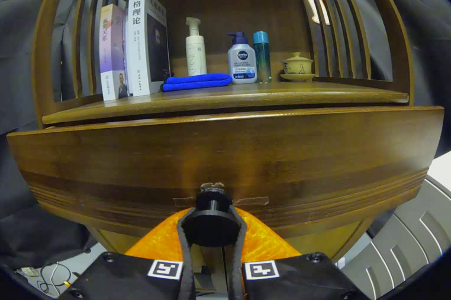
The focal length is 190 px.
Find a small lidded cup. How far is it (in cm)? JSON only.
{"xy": [298, 66], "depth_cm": 39.3}
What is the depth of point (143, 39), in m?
0.293
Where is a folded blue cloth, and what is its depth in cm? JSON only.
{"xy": [196, 82], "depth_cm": 35.6}
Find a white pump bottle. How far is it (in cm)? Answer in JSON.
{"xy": [195, 48], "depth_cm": 38.9}
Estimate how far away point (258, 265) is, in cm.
6.3
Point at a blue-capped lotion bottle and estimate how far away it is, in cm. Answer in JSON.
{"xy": [242, 60], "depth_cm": 38.9}
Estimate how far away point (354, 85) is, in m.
0.285
